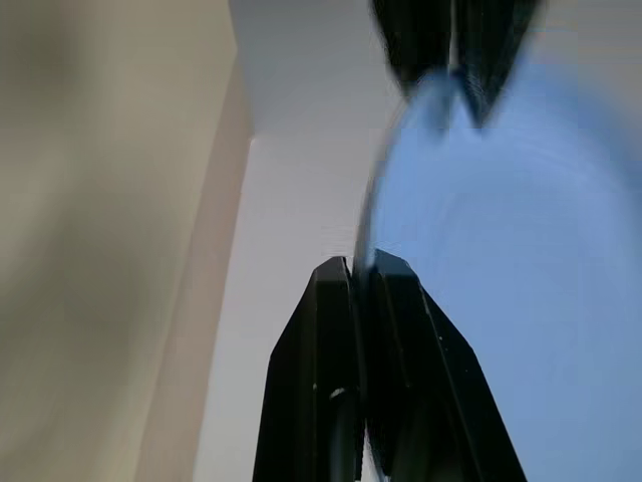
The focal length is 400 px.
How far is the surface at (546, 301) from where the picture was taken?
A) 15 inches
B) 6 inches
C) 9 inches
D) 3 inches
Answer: B
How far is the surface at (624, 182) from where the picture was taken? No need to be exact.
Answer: 7 inches
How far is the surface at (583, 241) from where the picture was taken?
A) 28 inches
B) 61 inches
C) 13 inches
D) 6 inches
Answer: D
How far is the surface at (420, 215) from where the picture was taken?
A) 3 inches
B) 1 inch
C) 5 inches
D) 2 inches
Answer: C
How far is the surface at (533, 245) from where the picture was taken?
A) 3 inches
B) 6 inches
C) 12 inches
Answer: B
